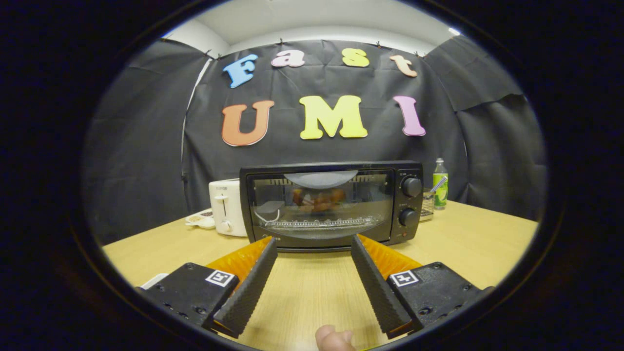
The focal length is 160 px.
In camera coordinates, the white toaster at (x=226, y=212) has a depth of 34.7 cm.
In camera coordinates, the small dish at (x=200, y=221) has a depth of 40.2 cm.
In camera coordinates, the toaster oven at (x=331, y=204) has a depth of 25.1 cm.
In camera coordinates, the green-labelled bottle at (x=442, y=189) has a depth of 44.3 cm.
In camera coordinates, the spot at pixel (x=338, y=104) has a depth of 81.8 cm.
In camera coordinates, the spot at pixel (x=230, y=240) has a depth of 31.5 cm.
